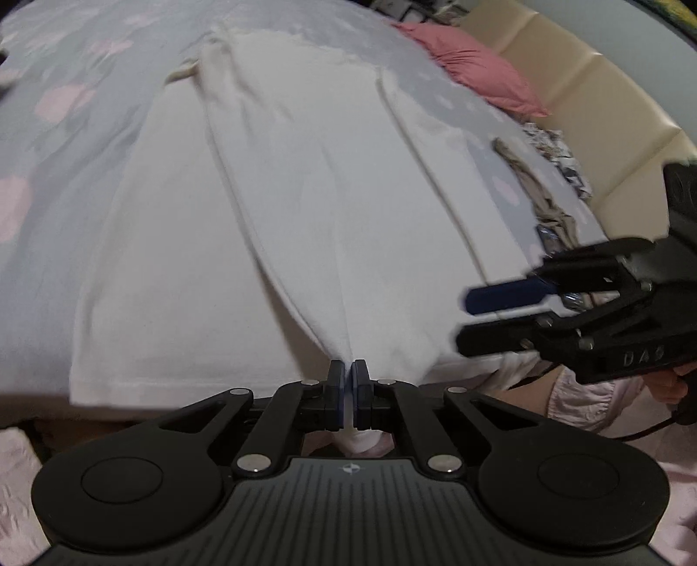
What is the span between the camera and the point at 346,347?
0.631ft

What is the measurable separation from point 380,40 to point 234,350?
101.5cm

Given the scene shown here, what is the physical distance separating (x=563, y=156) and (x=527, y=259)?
2.801 feet

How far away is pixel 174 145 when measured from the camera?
0.223 metres

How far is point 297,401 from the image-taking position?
88 millimetres

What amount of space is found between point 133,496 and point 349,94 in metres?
0.500

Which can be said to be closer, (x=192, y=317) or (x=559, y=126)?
(x=192, y=317)

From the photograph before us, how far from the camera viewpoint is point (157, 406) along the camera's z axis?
0.129 metres

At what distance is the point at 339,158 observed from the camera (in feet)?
1.023

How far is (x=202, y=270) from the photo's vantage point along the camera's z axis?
0.614 ft

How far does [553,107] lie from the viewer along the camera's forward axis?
100.8 centimetres

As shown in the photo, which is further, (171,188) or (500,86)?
(500,86)

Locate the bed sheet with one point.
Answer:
(65, 100)

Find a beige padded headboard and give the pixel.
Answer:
[610, 109]

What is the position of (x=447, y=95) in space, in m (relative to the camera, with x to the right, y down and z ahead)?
(0.247, -0.499, 0.700)

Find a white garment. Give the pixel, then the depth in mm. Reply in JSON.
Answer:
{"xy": [304, 217], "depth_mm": 248}

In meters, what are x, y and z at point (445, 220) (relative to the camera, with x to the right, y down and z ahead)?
(0.105, -0.076, 0.343)

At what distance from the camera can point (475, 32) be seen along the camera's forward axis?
4.200 ft

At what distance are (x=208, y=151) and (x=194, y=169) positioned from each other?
27 millimetres

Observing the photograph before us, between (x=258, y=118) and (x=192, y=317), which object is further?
(x=258, y=118)

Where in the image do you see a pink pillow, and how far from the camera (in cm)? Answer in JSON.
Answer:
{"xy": [470, 74], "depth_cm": 89.5}
